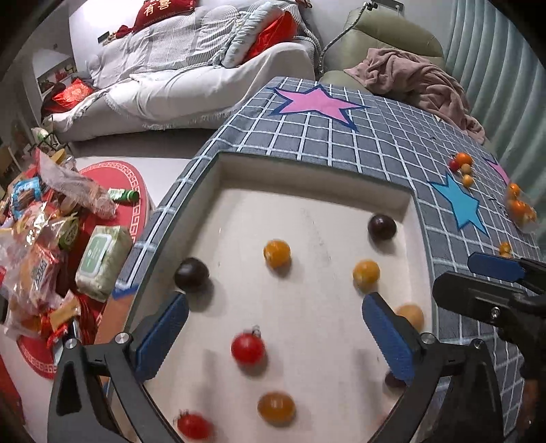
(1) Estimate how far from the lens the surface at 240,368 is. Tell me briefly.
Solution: The surface at 240,368 has a depth from the camera of 4.7 in.
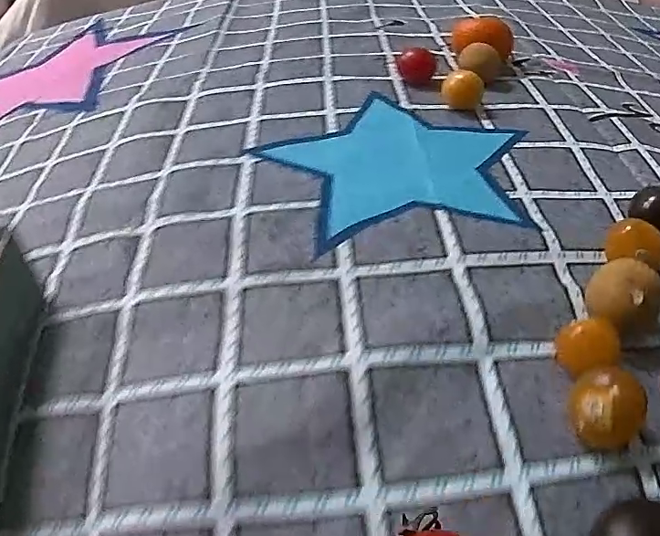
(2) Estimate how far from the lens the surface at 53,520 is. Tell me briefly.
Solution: The surface at 53,520 has a depth from the camera of 5.3 in.
